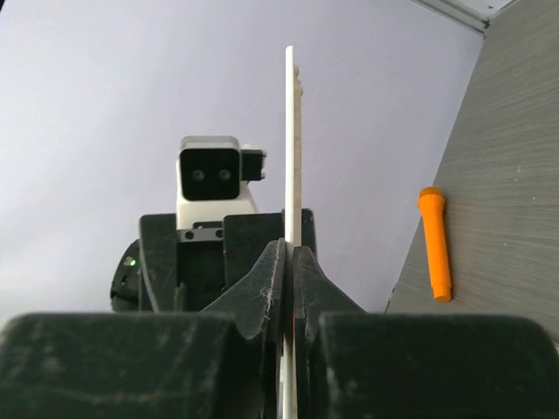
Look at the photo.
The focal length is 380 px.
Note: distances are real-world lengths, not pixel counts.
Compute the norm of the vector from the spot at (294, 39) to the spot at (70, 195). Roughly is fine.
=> 0.57 m.
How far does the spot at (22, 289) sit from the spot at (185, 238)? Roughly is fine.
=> 0.70 m.
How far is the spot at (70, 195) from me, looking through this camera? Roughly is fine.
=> 0.77 m.
